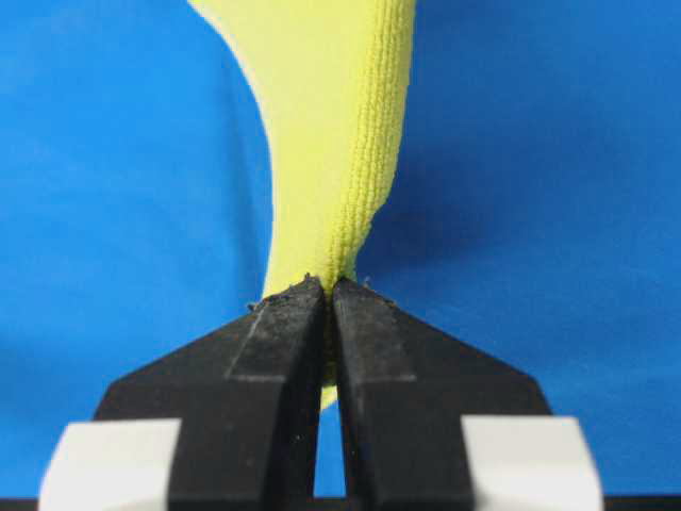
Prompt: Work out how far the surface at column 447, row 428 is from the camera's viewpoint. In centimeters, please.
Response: 7.8 cm

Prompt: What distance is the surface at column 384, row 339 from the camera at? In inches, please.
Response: 4.3 in

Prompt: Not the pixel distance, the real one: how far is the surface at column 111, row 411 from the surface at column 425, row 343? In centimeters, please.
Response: 4.6 cm

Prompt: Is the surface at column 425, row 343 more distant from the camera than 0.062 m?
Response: yes

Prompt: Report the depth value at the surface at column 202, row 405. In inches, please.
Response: 3.2 in

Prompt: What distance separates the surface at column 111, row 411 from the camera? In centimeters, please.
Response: 8.1 cm

